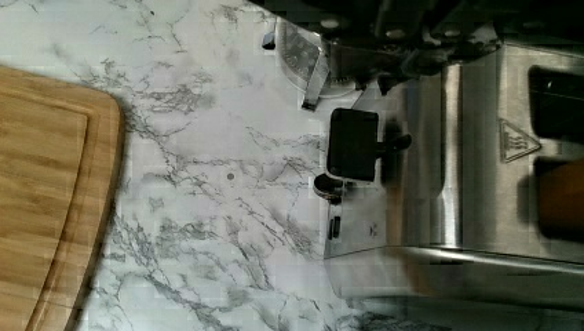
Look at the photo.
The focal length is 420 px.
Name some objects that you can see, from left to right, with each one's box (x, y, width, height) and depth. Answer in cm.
1. wooden cutting board: [0, 68, 123, 263]; 34.0 cm
2. silver toaster: [325, 41, 259, 268]; 19.8 cm

